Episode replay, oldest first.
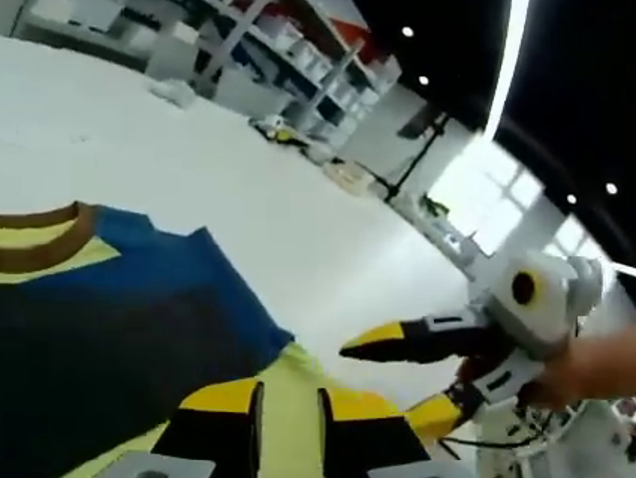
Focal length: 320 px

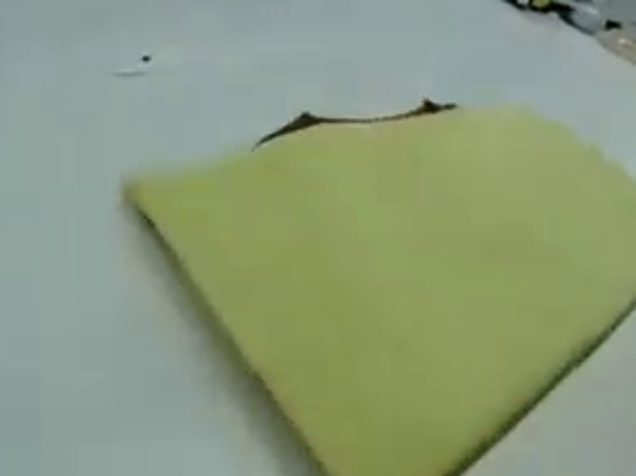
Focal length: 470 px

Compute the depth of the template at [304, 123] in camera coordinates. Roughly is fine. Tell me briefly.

1 foot from the camera.

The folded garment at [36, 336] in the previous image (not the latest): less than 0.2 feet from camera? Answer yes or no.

no

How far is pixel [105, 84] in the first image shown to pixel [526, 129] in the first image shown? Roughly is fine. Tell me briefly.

Straight line: 18 feet.

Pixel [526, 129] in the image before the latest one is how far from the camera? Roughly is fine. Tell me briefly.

14 feet.

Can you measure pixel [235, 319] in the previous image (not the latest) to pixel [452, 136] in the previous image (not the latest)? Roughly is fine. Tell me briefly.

Looks like 20 feet.

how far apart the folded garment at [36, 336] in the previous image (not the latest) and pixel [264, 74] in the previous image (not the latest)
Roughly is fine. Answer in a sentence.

That's roughly 12 feet.

